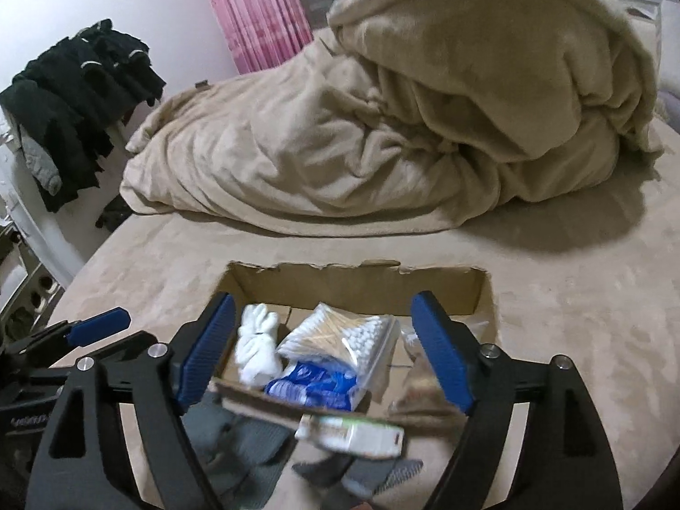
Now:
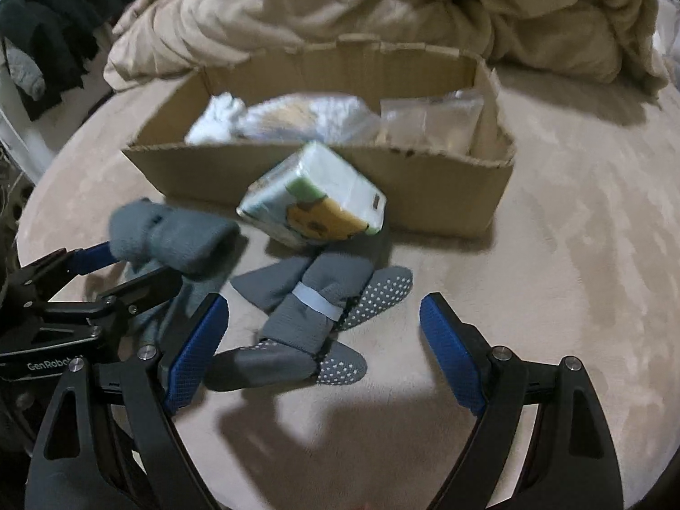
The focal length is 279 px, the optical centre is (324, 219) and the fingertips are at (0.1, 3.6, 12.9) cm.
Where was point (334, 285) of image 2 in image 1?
[369, 482]
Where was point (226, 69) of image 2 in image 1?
[256, 270]
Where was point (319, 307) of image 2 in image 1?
[359, 492]
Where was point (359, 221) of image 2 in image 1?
[386, 456]
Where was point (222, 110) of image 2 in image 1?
[260, 322]
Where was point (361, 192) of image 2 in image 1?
[387, 438]
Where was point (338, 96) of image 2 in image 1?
[363, 322]
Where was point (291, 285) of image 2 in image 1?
[339, 474]
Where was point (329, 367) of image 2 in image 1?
out of view
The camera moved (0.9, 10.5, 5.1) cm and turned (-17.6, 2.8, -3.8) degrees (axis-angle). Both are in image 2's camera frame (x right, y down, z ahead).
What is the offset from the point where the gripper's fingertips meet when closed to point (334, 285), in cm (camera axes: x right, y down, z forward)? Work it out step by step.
Match in image 1: (369, 482)
Lens distortion: too large to triangulate
Depth ≈ 12.8 cm
Right of the camera = (x - centre x) * depth / focal length = (334 - 324) * 12.8 / 279 = 0.5 cm
Down from the camera = (y - centre y) * depth / focal length = (285 - 219) * 12.8 / 279 = 3.0 cm
From the fingertips = (right, down, depth) - fingertips = (0.5, 3.0, 12.8) - (0.1, 3.6, 12.9) = (0.4, -0.6, -0.1) cm
Between the fingers? yes
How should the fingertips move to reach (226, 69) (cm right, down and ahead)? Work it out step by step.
Match in image 1: (256, 270)
Lens distortion: too large to triangulate
Depth ≈ 22.8 cm
Right of the camera ≈ -9.3 cm
Down from the camera ≈ -14.4 cm
From the fingertips = (right, down, depth) - fingertips = (-9.3, -14.4, 22.8) - (0.1, 3.6, 12.9) = (-9.4, -18.0, 9.9) cm
Between the fingers? no
